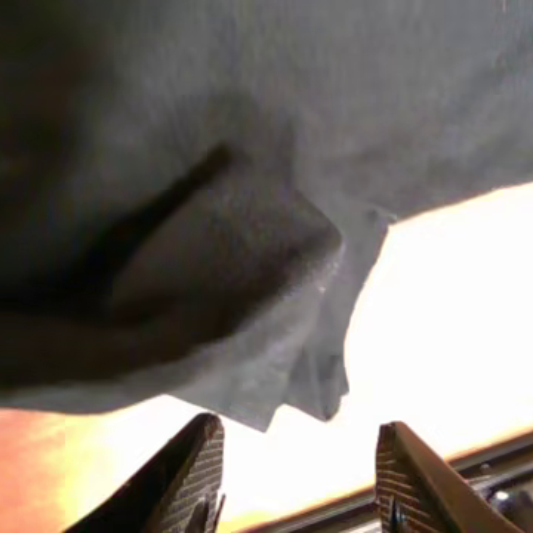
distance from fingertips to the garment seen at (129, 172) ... 7.8 cm
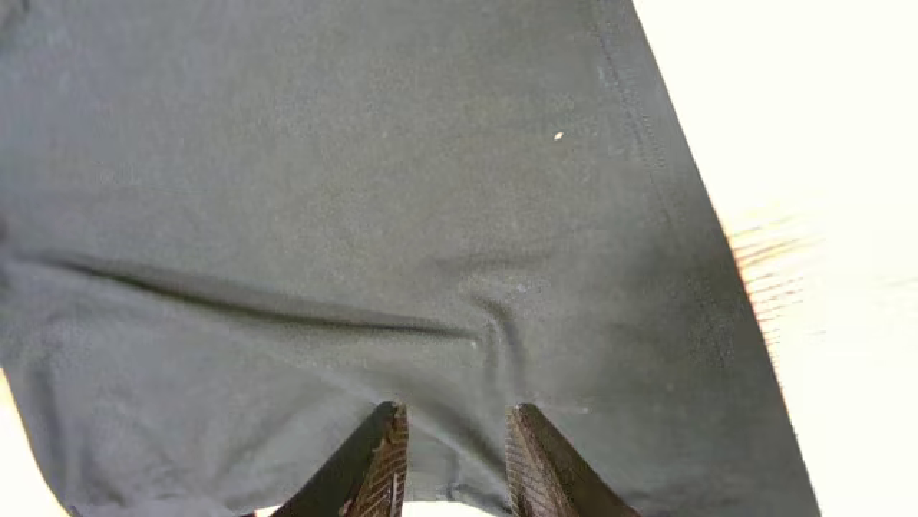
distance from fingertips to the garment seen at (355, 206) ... 19.4 cm
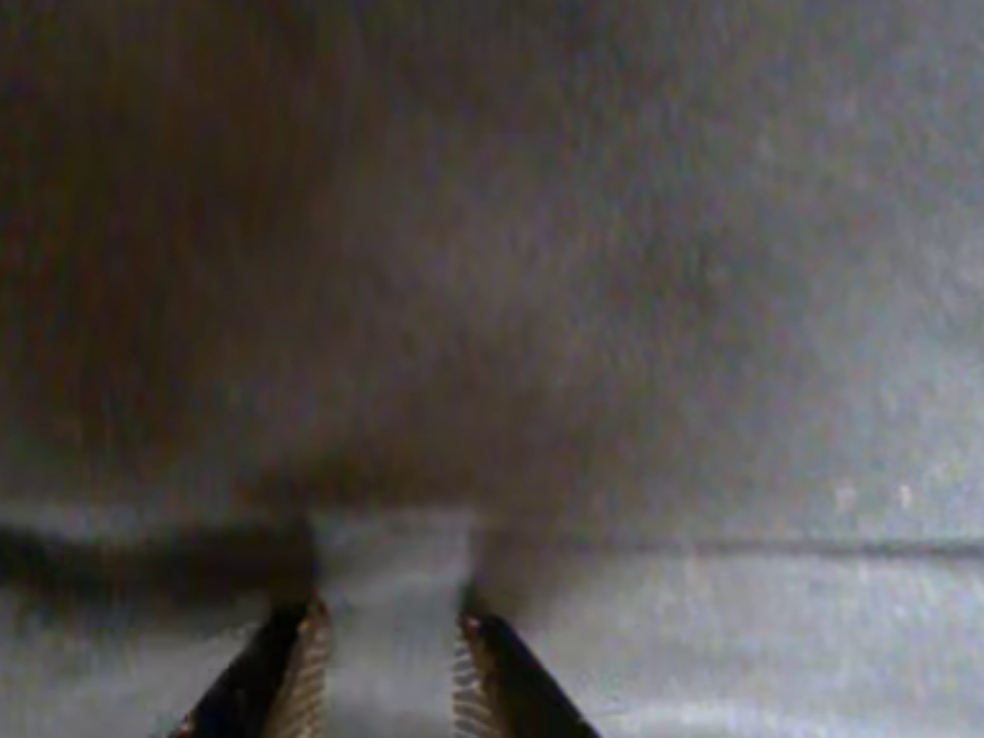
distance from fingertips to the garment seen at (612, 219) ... 5.3 cm
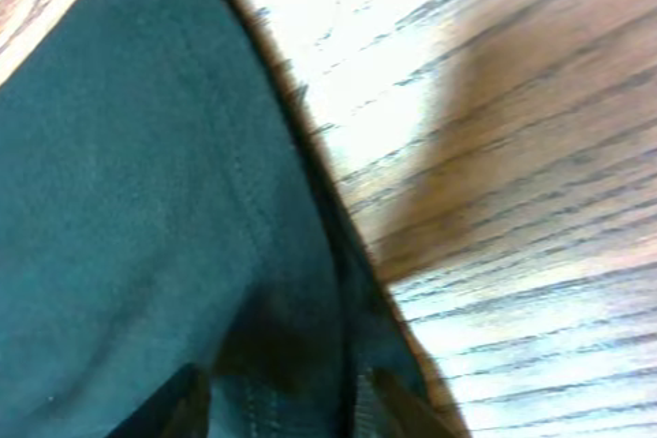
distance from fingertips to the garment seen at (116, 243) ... 6.6 cm
